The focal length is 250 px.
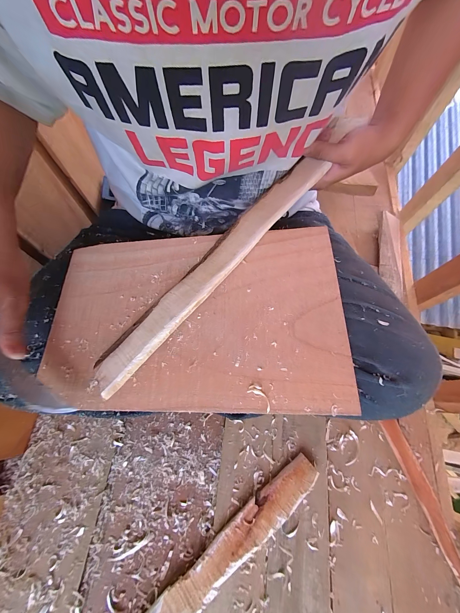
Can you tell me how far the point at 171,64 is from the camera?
185 millimetres

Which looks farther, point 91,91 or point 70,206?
point 70,206

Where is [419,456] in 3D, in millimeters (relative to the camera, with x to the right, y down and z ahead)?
(312, 247, 405)

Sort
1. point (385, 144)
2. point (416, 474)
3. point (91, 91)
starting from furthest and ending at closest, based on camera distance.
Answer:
point (416, 474), point (385, 144), point (91, 91)

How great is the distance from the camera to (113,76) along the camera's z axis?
0.197 meters

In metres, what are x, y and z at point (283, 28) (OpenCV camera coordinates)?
(0.036, -0.189, 0.167)

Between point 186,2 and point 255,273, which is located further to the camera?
point 255,273

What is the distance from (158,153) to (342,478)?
1.745ft

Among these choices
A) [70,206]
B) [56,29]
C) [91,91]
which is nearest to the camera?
[56,29]

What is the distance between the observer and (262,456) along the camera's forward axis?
415mm

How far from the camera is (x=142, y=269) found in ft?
0.997

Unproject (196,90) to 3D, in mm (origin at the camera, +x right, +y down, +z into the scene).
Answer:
(-27, -176, 200)

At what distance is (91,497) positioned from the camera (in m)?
0.395

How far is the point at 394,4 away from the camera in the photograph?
170 millimetres

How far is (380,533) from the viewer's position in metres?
0.373

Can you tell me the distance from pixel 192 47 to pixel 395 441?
56.2cm

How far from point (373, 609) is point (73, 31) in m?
0.713

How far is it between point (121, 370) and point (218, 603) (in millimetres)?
381

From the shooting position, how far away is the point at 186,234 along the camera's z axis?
350mm

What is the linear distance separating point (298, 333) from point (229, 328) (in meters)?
0.072

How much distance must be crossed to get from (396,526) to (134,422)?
44.8 cm

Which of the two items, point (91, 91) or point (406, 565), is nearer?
point (91, 91)

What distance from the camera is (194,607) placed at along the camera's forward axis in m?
0.333
